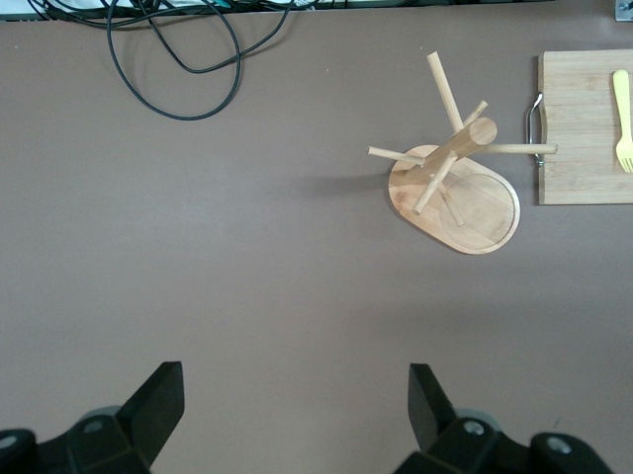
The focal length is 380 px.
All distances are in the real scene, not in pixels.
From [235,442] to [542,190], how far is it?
64.7cm

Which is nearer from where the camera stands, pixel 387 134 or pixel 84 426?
pixel 84 426

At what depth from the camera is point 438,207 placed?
0.61 m

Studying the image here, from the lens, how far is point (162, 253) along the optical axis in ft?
2.07

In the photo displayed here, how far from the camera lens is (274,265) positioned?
2.059 ft

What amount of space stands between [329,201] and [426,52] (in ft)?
0.94

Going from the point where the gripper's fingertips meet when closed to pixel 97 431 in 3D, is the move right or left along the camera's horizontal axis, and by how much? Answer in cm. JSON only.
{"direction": "left", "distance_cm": 5.0}

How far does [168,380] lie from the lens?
0.14 metres

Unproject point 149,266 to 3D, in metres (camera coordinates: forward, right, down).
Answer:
(0.632, -0.281, 0.041)

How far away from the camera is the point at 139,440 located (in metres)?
0.12

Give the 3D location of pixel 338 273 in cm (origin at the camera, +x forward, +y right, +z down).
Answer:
(62.5, 3.1, 5.2)

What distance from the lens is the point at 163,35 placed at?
62.4 centimetres

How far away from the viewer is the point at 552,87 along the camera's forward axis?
0.59 meters

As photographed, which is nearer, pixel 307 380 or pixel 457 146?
pixel 457 146

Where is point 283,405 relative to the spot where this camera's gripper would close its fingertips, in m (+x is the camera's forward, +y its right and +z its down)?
(0.468, -0.050, 0.210)

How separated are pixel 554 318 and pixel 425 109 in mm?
400

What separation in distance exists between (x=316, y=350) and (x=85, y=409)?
404 millimetres

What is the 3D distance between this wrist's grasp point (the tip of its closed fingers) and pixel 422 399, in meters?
0.06

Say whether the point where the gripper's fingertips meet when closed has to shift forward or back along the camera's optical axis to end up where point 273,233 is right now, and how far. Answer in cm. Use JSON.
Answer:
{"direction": "forward", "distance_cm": 46.2}

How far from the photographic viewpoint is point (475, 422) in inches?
4.24

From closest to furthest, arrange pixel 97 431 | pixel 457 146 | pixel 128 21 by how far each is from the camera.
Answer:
pixel 97 431 → pixel 457 146 → pixel 128 21

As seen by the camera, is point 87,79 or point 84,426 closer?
point 84,426

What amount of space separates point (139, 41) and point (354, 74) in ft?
1.17

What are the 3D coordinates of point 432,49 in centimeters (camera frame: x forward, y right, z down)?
(61.4, 18.2, -30.9)

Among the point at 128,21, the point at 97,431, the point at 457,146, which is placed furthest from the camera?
the point at 128,21

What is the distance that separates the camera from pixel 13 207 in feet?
2.08

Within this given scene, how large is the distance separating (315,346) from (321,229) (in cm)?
19.2
